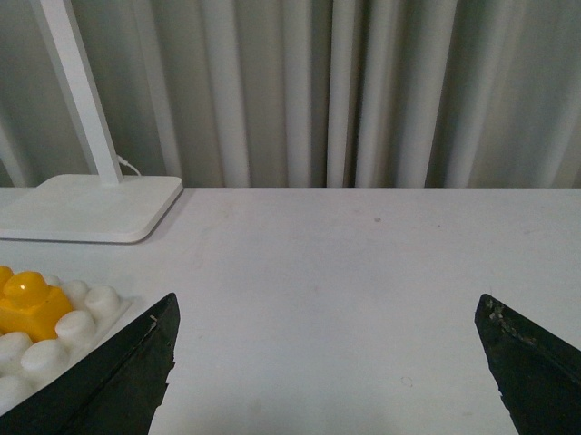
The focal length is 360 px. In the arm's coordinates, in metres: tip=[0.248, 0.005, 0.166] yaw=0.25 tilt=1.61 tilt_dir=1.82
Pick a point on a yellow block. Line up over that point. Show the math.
Yellow block: pixel (33, 305)
Where the gripper would land: below the picture
Offset right in the picture ≈ -0.214 m
Offset up in the picture ≈ 0.137 m
Picture right, in the arm's axes = (cos(yaw), sin(yaw)) = (cos(0.25), sin(0.25)) = (0.969, 0.247)
Picture up, in the arm's axes = (-sin(yaw), cos(yaw)) = (-0.247, 0.969)
Move = offset right × picture right + offset up × picture up = -0.214 × (0.969, 0.247) + 0.137 × (-0.247, 0.969) = (-0.241, 0.080) m
Target = tip + move = (0.248, 0.005) + (-0.241, 0.080) = (0.007, 0.085) m
Length of the move = √((-0.241)² + 0.080²) = 0.254 m
Lined up to begin with (within 0.02 m)? 0.254 ≥ 0.02, so no
